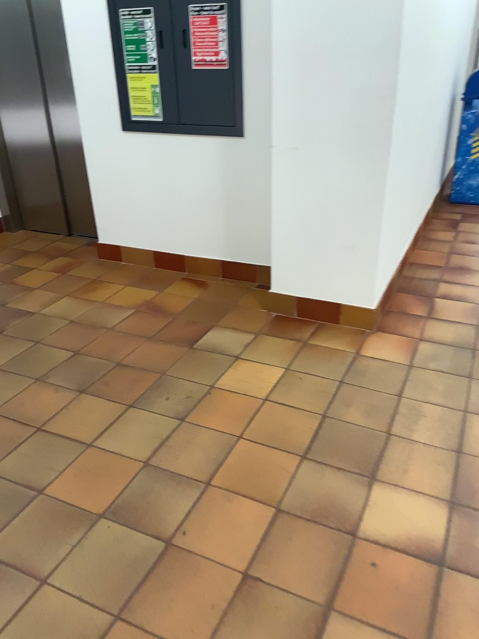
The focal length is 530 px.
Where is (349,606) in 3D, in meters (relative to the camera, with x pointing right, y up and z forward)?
(0.29, -0.77, 1.39)

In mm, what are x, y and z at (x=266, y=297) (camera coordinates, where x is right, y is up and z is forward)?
(162, 88, 3012)

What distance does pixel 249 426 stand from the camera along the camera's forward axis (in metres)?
2.03

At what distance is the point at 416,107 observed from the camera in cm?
253

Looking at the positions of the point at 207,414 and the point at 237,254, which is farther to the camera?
the point at 237,254

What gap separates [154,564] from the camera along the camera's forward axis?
151 centimetres

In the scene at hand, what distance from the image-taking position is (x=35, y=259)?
12.2 ft

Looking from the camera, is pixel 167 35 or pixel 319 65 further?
pixel 167 35

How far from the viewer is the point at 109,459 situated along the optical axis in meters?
1.89

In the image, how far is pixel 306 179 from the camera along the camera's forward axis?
98.3 inches

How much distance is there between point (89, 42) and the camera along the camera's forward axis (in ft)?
10.00

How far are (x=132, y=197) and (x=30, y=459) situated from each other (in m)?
1.95

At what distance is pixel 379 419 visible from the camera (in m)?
2.06

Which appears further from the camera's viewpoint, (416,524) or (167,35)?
(167,35)

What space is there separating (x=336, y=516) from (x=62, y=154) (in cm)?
330

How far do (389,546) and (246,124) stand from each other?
2.19 m

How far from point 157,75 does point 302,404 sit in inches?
78.6

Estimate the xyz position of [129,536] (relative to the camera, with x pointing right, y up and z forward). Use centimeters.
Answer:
(-33, -67, 160)

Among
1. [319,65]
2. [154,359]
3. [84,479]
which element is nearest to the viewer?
[84,479]

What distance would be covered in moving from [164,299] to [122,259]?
70 centimetres

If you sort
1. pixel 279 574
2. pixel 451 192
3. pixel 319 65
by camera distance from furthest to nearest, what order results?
pixel 451 192
pixel 319 65
pixel 279 574

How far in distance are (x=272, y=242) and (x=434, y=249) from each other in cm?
150

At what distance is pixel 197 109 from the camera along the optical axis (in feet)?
9.65
